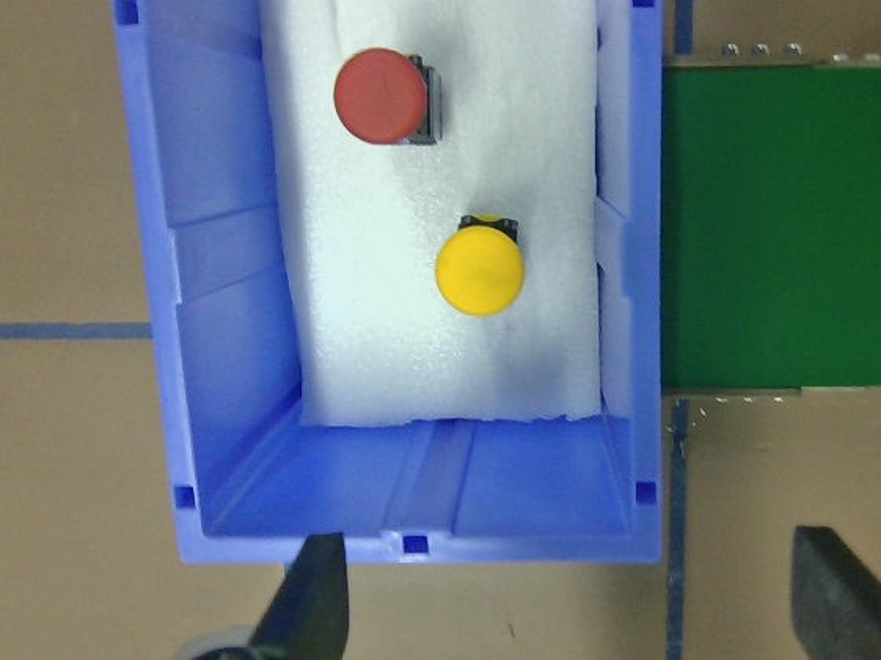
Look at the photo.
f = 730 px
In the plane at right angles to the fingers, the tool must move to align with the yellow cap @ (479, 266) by 2.5 centimetres left and 4.9 centimetres up.
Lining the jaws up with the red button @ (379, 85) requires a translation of 6.2 centimetres left and 11.9 centimetres up.
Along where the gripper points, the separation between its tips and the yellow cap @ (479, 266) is 15.5 centimetres.
